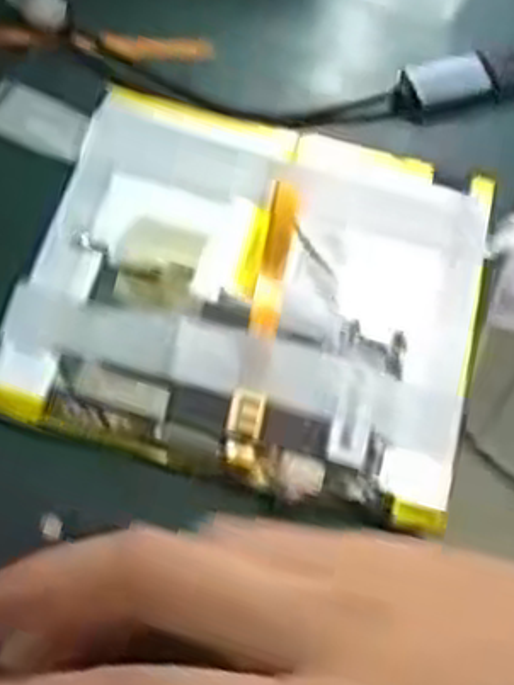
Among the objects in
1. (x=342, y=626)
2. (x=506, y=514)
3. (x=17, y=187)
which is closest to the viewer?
(x=342, y=626)

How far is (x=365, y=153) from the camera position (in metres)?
0.39

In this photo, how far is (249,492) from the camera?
323mm

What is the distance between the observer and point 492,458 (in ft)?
3.92

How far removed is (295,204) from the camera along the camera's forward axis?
37.4cm

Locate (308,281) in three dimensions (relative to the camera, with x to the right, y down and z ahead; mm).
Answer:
(15, -18, 360)

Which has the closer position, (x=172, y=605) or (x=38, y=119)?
(x=172, y=605)

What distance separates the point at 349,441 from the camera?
331 millimetres

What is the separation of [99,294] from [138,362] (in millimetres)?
26

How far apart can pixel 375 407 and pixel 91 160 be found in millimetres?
119

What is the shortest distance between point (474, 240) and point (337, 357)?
6.7 cm

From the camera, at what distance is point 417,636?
231mm

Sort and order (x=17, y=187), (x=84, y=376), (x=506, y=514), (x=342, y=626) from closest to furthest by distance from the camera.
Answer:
(x=342, y=626)
(x=84, y=376)
(x=17, y=187)
(x=506, y=514)

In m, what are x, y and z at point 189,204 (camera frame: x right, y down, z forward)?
(-0.021, -0.043, 0.370)

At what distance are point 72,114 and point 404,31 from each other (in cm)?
13.2

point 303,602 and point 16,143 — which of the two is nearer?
point 303,602

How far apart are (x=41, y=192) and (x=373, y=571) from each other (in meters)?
0.18

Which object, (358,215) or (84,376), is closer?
(84,376)

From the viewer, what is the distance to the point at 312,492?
1.060 ft

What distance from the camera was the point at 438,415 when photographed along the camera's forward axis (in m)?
0.34

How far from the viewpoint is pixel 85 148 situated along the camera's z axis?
377 mm

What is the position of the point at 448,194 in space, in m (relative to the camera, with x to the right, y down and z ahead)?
(0.061, -0.047, 0.386)

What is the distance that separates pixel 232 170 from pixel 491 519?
84.5cm
